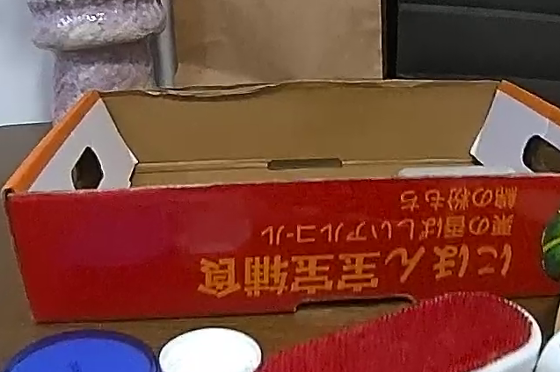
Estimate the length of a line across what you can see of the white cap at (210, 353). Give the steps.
True size ≈ 4.1 cm
Endpoints: (160, 367), (256, 342)
Size in the image = √((256 - 160)² + (367 - 342)²) = 99 px
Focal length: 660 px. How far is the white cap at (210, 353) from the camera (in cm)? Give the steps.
Distance = focal length × true size / size in the image = 660 × 4.1 / 99 = 27.3 cm
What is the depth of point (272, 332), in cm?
30.8
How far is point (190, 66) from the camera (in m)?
0.640
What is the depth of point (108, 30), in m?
0.558
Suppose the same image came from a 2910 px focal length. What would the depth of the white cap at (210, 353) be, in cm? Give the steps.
Distance = focal length × true size / size in the image = 2910 × 4.1 / 99 = 120.5 cm
